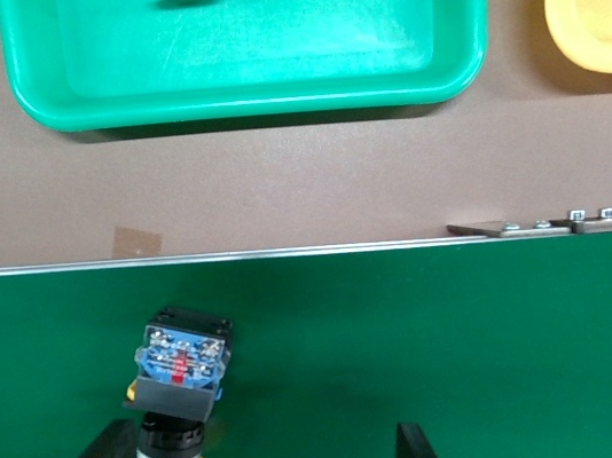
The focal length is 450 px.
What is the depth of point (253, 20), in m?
0.247
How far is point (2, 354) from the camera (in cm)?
21.0
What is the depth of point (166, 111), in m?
0.234
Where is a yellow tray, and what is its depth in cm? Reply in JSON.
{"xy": [611, 34], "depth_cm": 24.6}
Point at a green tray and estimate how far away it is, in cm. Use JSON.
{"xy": [96, 61], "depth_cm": 25.3}
